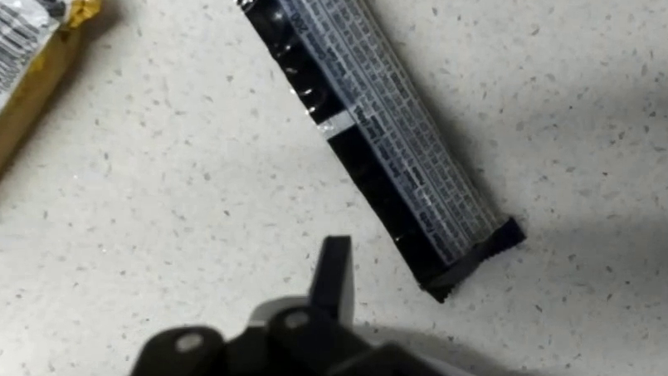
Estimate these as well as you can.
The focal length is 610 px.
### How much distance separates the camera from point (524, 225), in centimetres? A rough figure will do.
23 cm

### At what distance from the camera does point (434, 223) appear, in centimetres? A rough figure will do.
22 cm

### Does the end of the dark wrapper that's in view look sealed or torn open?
The end of the dark wrapper in view looks sealed.

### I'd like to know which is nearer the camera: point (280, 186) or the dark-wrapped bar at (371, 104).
the dark-wrapped bar at (371, 104)

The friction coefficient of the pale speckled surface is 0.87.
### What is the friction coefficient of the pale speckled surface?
The friction coefficient of the pale speckled surface is 0.87.

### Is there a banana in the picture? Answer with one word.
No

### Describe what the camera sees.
A long, narrow package in a dark wrapper lies at an angle on a pale speckled surface, with rows of small print along it. Part of a yellow package with a barcode shows in the top left corner. The black parts of a gripper reach in from the bottom edge.

